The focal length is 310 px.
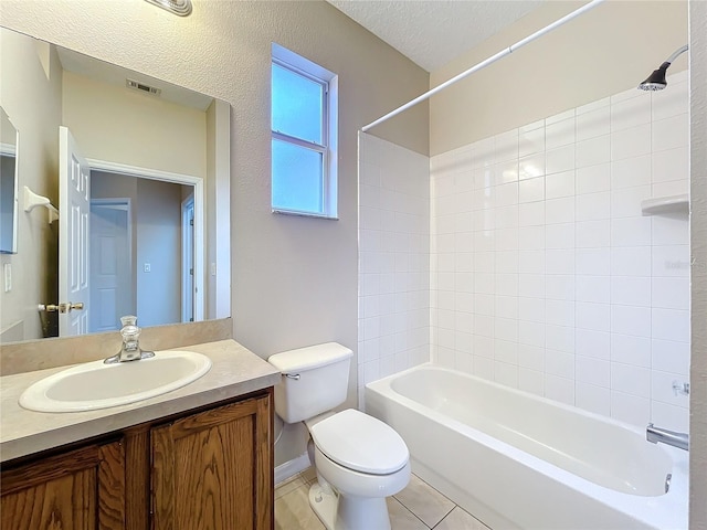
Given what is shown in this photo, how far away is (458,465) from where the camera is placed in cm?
149

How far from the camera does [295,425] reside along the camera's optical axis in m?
1.74

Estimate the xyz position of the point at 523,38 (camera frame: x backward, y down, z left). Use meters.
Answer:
(-1.91, -1.41, -1.05)

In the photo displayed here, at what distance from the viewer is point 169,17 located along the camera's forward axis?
1.29m

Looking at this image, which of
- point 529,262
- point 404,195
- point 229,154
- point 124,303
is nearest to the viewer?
point 124,303

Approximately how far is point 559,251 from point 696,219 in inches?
67.2

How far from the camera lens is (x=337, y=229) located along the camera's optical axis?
6.17ft

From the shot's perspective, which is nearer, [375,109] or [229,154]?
[229,154]

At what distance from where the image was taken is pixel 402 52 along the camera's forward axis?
2.21 m

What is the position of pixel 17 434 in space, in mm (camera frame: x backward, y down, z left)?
(-642, 355, 704)

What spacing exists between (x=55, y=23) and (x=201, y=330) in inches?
48.9

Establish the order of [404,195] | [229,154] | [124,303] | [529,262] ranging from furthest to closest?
[404,195], [529,262], [229,154], [124,303]

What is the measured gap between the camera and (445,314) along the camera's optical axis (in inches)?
93.0

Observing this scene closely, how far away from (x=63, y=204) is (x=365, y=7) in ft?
6.13

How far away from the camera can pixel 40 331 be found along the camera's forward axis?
105cm

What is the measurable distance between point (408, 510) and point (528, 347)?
1154 millimetres

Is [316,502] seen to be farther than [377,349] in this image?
No

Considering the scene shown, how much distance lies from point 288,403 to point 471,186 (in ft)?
6.01

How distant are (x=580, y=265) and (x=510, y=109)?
107 centimetres

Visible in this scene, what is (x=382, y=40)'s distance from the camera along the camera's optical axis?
82.3 inches

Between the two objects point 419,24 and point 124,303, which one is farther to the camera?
point 419,24

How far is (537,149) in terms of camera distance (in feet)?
6.14

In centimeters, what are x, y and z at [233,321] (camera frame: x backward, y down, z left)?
(-147, 27, 58)
